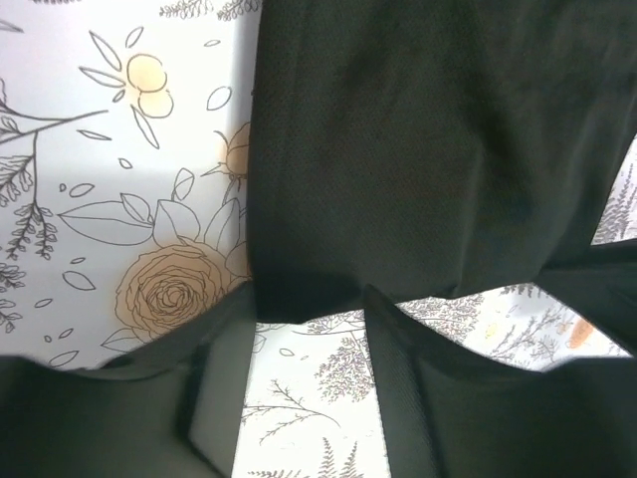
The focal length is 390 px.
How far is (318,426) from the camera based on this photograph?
20.4 centimetres

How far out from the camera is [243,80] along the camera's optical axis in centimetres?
12.3

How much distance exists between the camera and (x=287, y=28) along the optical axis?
0.120 m

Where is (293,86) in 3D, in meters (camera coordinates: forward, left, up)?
(0.125, 0.006, 0.050)

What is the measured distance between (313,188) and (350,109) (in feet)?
0.103

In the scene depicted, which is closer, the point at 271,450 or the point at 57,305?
the point at 57,305

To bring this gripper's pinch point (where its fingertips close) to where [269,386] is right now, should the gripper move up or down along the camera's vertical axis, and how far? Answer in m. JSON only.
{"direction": "down", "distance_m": 0.047}

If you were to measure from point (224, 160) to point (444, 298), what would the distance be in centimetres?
14.3

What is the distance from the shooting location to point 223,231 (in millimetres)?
138

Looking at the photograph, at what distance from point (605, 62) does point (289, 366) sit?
0.750ft

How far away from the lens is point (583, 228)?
0.772 ft

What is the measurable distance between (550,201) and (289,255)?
0.152 metres

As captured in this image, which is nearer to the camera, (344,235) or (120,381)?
(120,381)

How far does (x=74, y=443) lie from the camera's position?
0.141ft

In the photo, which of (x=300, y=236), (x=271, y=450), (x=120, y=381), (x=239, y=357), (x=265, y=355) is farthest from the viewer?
(x=271, y=450)

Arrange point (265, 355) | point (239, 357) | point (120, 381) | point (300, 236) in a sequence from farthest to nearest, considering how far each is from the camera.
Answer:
point (265, 355) > point (300, 236) > point (239, 357) > point (120, 381)

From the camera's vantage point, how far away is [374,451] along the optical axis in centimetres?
24.2

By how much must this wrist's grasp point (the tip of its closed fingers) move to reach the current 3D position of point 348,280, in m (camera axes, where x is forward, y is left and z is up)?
(0.018, -0.018, 0.002)

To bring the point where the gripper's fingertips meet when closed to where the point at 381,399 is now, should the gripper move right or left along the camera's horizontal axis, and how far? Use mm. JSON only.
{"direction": "right", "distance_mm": 21}

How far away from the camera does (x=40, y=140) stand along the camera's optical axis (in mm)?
102

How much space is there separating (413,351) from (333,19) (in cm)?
10.4

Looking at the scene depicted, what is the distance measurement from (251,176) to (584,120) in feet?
0.625

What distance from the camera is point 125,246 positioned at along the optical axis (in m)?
0.123

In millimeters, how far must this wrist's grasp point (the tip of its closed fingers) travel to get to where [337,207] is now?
34

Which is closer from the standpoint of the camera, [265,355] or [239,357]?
[239,357]

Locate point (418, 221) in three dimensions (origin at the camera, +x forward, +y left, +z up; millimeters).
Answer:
(174, -48, 9)

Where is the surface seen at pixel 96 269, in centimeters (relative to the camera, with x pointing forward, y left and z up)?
(12.0, 6.7, -0.8)
